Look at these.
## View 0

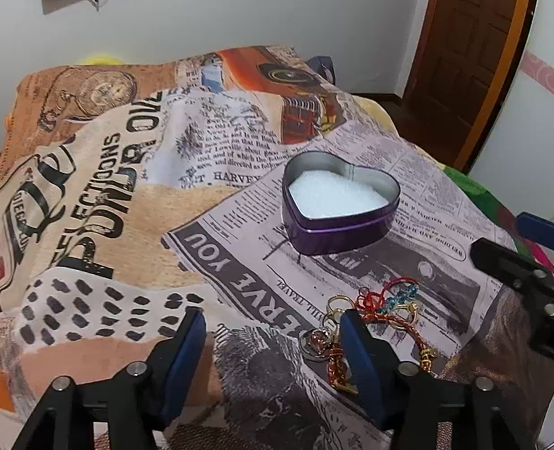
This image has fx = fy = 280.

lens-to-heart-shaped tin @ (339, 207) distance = 21.2 centimetres
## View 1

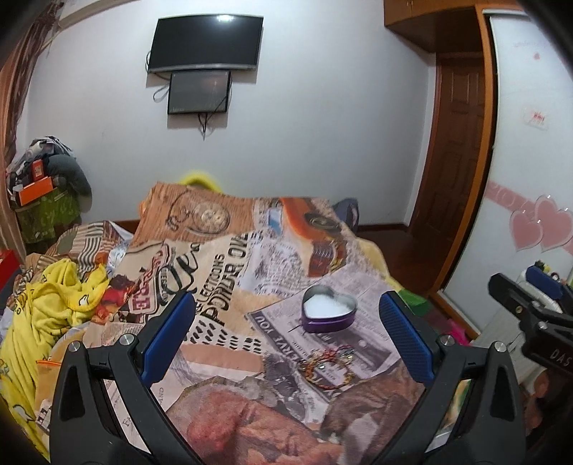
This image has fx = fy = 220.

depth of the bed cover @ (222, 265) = 46.3 centimetres
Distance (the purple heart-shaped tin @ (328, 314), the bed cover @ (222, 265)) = 24.8 centimetres
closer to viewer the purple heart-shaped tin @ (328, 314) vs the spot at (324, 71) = the purple heart-shaped tin @ (328, 314)
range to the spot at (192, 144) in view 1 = 129.0 centimetres
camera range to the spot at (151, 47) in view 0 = 99.7 centimetres
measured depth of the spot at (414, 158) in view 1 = 186.6 centimetres
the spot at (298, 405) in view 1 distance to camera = 19.5 centimetres
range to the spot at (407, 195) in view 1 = 205.7 centimetres
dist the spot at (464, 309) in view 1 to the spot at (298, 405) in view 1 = 132.3 centimetres
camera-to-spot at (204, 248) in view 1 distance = 47.9 centimetres
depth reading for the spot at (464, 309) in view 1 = 94.0 centimetres
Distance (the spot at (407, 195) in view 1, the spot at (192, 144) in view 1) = 205.3 centimetres
